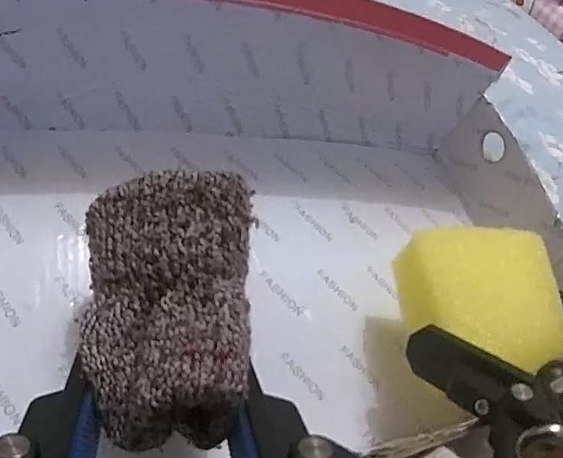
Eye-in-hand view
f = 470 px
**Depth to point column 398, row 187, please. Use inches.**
Approximately 10.4 inches

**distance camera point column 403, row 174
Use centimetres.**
Approximately 27.5 centimetres

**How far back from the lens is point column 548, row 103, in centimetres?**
Approximately 58.6 centimetres

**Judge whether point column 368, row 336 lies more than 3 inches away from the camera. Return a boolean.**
True

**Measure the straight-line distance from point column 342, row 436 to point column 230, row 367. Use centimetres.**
Approximately 9.2 centimetres

